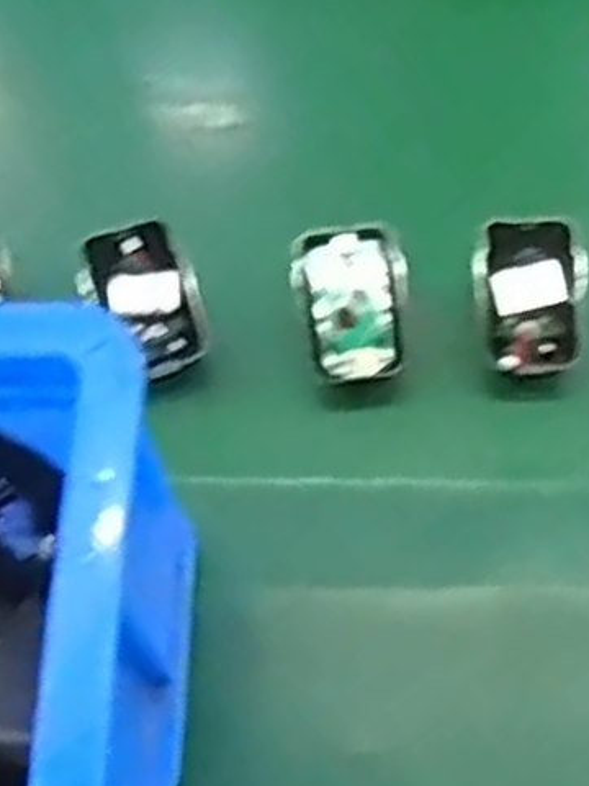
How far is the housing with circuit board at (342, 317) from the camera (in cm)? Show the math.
Endpoints: (348, 227), (348, 389)
Real size ≈ 7.1 cm
Size in the image = 389 - 227 = 162 px
Focal length ≈ 1160 px
Depth = focal length * real size / size in the image = 1160 * 7.1 / 162 = 50.8 cm
